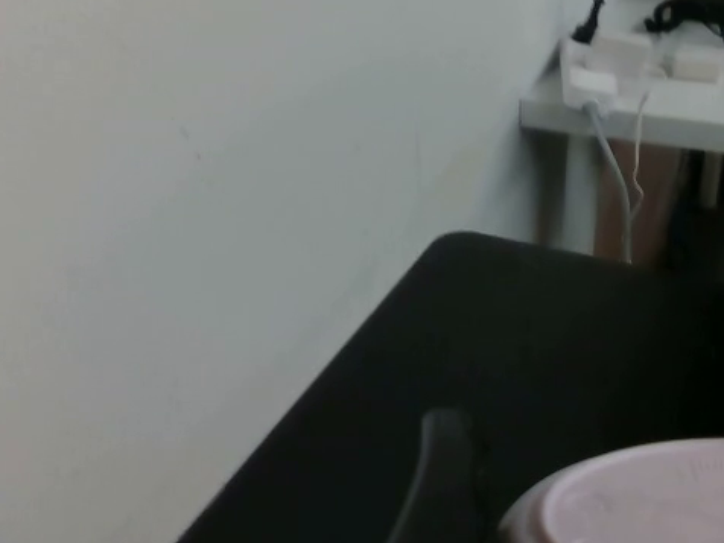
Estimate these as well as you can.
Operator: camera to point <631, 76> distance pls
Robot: approx. 0.991 meters
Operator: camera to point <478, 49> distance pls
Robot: approx. 0.783 meters
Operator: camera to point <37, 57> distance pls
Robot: approx. 0.374 meters
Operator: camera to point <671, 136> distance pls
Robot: approx. 0.927 meters
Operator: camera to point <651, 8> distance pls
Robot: approx. 1.131 meters
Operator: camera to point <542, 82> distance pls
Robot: approx. 0.978 meters
